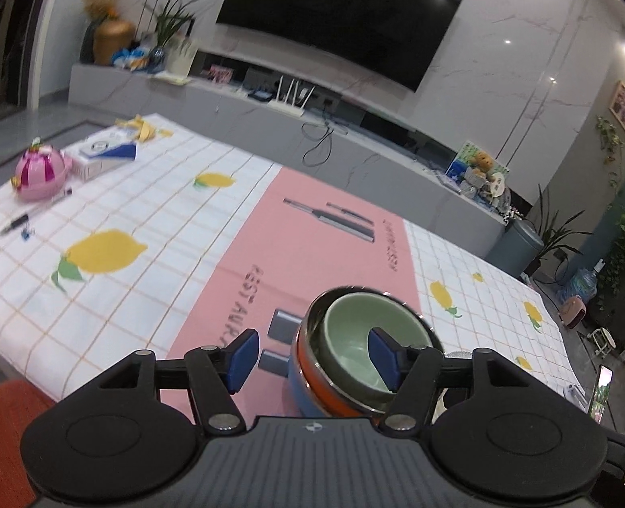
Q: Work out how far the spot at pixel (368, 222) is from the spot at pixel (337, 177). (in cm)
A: 105.7 cm
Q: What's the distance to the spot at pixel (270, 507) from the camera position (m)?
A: 0.035 m
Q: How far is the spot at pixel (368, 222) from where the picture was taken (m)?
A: 0.565 m
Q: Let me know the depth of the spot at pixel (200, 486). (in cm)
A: 3.8 cm
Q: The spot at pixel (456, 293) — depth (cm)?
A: 50.3 cm
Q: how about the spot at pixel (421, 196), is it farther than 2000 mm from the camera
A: No
